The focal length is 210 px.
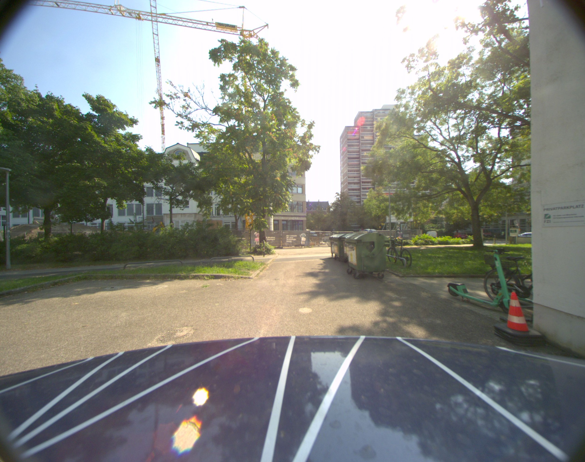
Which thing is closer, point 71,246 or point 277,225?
point 71,246

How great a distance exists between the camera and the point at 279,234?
75.7 ft

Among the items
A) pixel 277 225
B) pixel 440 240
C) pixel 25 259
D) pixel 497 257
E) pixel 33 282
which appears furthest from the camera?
pixel 277 225

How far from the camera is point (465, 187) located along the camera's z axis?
1496cm

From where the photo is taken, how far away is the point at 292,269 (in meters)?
8.86

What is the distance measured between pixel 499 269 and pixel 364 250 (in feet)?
9.65

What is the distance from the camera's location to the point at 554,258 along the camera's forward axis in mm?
2482

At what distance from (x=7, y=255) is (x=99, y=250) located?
9.87ft

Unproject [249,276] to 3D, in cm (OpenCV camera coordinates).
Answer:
(-164, 160, 770)

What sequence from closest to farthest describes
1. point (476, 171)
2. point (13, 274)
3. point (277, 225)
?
1. point (13, 274)
2. point (476, 171)
3. point (277, 225)

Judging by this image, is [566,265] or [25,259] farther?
[25,259]

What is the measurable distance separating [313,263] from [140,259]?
34.4ft

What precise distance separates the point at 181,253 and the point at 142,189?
194 inches

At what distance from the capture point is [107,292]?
581cm

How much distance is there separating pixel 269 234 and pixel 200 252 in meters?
10.2

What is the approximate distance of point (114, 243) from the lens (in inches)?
468

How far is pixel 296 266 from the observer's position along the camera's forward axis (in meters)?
9.97

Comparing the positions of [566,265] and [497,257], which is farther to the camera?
[497,257]

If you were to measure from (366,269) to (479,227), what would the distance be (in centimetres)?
1415

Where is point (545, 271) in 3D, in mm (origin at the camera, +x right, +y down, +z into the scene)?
(3172, 485, 2583)

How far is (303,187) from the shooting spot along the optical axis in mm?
45917

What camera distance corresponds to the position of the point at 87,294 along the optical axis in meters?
5.64

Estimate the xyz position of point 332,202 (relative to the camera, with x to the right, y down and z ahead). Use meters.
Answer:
(10.12, -8.21, 54.14)
